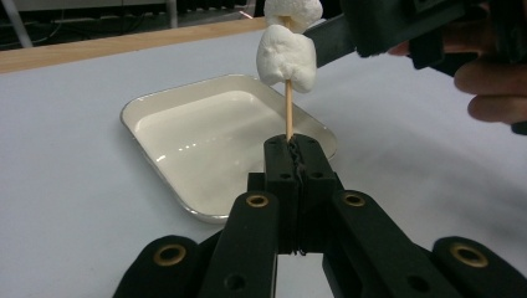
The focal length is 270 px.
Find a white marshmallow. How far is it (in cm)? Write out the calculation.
Position in the image: (286, 56)
Edges: (282, 81), (293, 34)
Size in pixels = sqrt((293 - 282)^2 + (81 - 34)^2) = 48 px
Physical size ≈ 2.3 cm
Depth = focal length * physical size / size in pixels = 270 * 2.3 / 48 = 12.9 cm
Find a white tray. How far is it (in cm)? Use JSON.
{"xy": [201, 124], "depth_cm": 25.8}
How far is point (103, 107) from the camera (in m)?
0.256
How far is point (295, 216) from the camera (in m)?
0.080
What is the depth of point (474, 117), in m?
0.166
